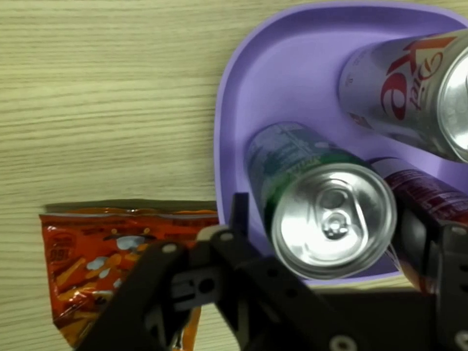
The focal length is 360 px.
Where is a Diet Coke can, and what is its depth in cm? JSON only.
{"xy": [446, 94], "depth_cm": 14.0}
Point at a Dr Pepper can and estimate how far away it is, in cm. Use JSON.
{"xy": [446, 203], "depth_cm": 18.2}
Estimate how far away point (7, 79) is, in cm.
21.2
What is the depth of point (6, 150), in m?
0.22
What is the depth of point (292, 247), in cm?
14.8
